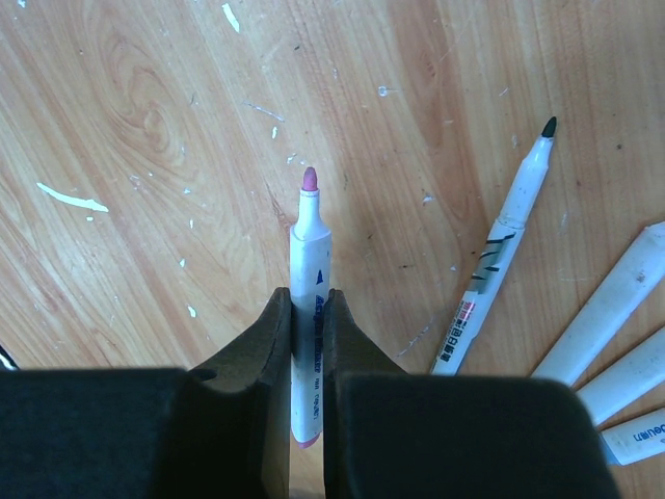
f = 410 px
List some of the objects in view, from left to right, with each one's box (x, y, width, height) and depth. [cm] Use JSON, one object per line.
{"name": "white tube", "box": [431, 117, 125, 258], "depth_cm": 13.4}
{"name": "white tube", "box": [532, 222, 133, 164], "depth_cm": 12.9}
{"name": "white tube", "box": [578, 327, 87, 99], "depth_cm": 14.5}
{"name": "white tube", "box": [601, 409, 64, 57], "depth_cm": 15.9}

